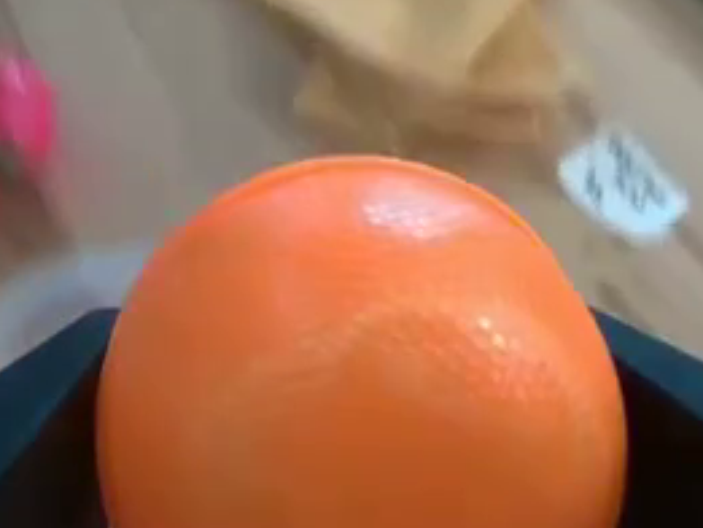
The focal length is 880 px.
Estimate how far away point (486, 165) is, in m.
0.389
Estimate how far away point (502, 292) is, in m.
0.076
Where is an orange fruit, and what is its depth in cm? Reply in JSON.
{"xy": [362, 437], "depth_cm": 7.1}
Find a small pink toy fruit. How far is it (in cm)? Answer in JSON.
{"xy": [1, 125], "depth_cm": 36.8}
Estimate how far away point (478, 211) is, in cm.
8.3
